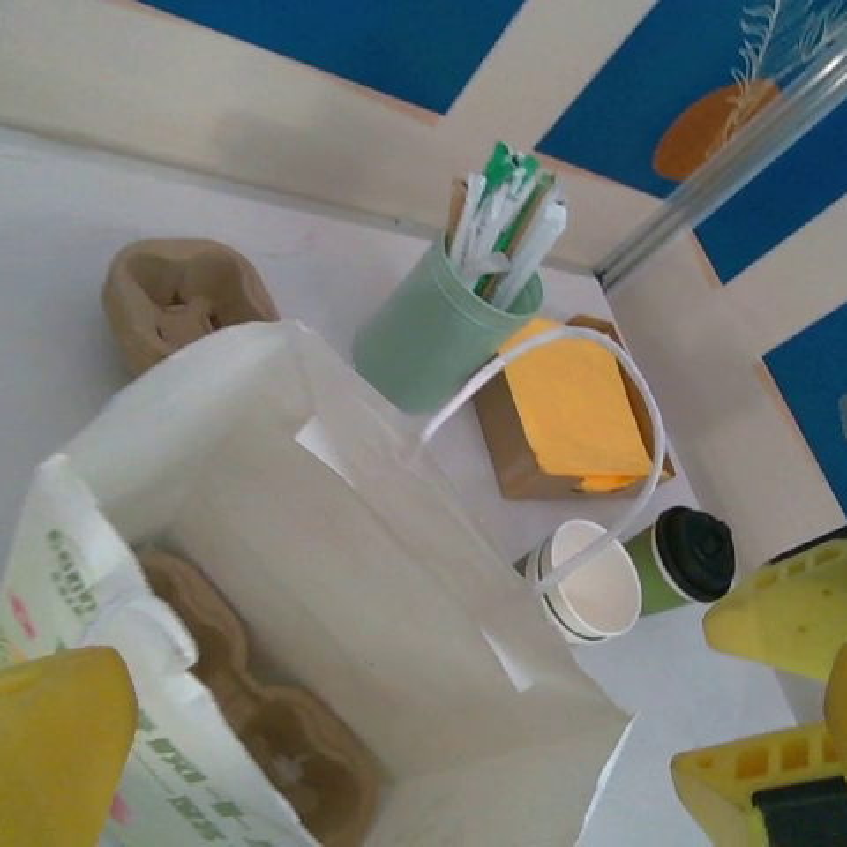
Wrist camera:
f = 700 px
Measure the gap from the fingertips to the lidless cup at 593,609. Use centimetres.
approx 42.5 cm
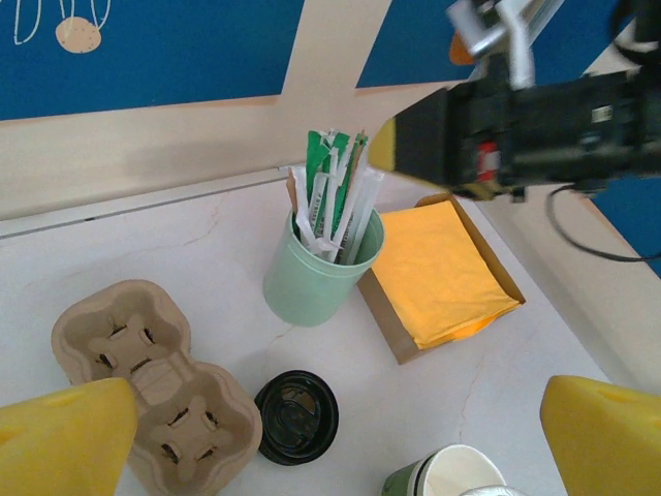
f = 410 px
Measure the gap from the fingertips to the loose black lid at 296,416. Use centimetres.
approx 36.7 cm
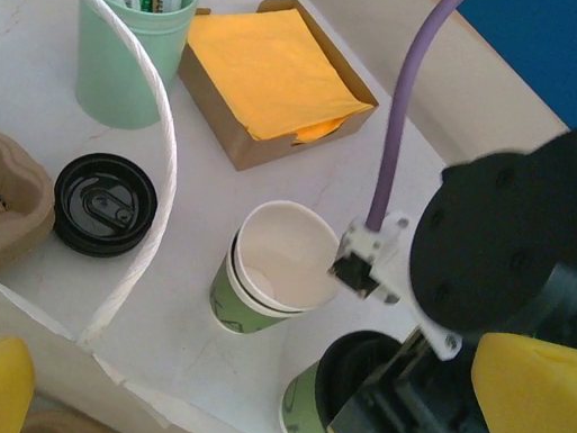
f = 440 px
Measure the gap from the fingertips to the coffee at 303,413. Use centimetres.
approx 26.7 cm
